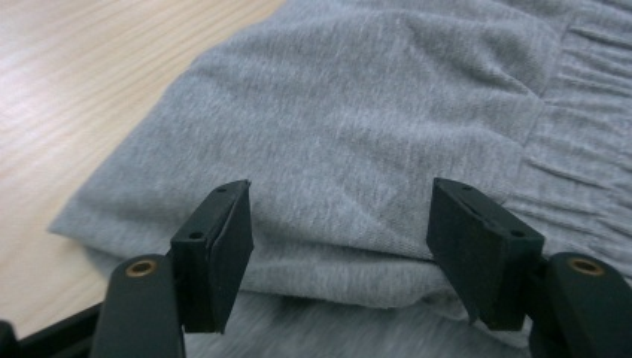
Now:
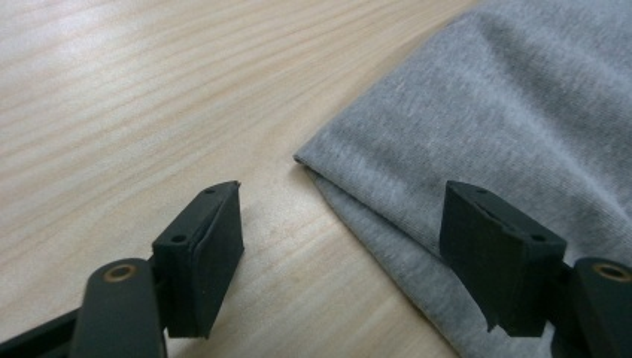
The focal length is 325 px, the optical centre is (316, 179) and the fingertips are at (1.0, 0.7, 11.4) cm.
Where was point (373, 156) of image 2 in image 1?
[119, 210]
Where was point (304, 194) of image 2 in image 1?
[63, 266]
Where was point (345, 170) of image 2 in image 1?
[96, 230]
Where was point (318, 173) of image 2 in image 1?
[77, 241]
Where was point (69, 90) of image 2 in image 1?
out of view
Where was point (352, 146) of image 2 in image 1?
[100, 207]
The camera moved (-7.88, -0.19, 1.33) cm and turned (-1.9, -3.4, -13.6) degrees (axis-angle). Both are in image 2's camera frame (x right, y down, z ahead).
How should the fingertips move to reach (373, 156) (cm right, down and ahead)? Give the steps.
Same point in image 1: (119, 210)
Lens distortion: small
Corrected for the turn = (119, 210) rotated by (1.9, 3.4, 13.6) degrees = (144, 155)
Disparity in x = 144 - 373 = -229 px
Pixels from centre = 144 - 316 = -172 px
Depth = (focal length · move right - pixels from centre · move ahead) / disparity = (325 · (-7.88) - (-172) · 1.33) / (-229) = (-2561 - (-228.76)) / (-229) = -2332.24 / (-229) = 10.2 cm
Right of the camera = (x - centre x) · depth / focal length = (373 - 316) · 10.2 / 325 = 1.8 cm
Down from the camera = (y - centre y) · depth / focal length = (156 - 179) · 10.2 / 325 = -0.7 cm
Offset = (right, down, depth) - fingertips = (1.8, -0.7, 10.2) - (1.0, 0.7, 11.4) = (0.8, -1.4, -1.2) cm
Would the fingertips close on that exact spot? maybe
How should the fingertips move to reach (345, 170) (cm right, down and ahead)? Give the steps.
Same point in image 1: (96, 230)
Lens distortion: small
Corrected for the turn = (96, 230) rotated by (1.9, 3.4, 13.6) degrees = (119, 169)
Disparity in x = 119 - 345 = -226 px
Pixels from centre = 119 - 316 = -197 px
Depth = (focal length · move right - pixels from centre · move ahead) / disparity = (325 · (-7.88) - (-197) · 1.33) / (-226) = (-2561 - (-262.01)) / (-226) = -2298.99 / (-226) = 10.2 cm
Right of the camera = (x - centre x) · depth / focal length = (345 - 316) · 10.2 / 325 = 0.9 cm
Down from the camera = (y - centre y) · depth / focal length = (170 - 179) · 10.2 / 325 = -0.3 cm
Offset = (right, down, depth) - fingertips = (0.9, -0.3, 10.2) - (1.0, 0.7, 11.4) = (-0.1, -1.0, -1.2) cm
Would the fingertips close on that exact spot? maybe
